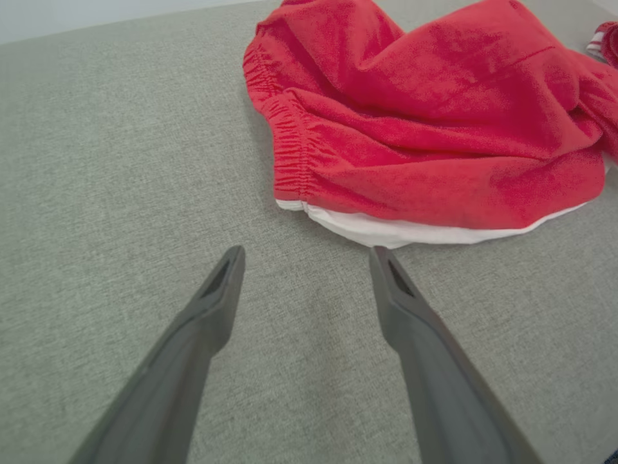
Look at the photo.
Point <195, 28> sits 26.2cm from the camera.
Relative to the camera, point <58, 19> sits at a depth of 31.5cm.
Point <463, 31> lies at roughly 14.7cm from the camera.
The camera sees point <13, 162> at a depth of 16.9cm.
The depth of point <486, 348> is 15.6cm.
The distance from the camera to point <347, 292> is 15.5cm.
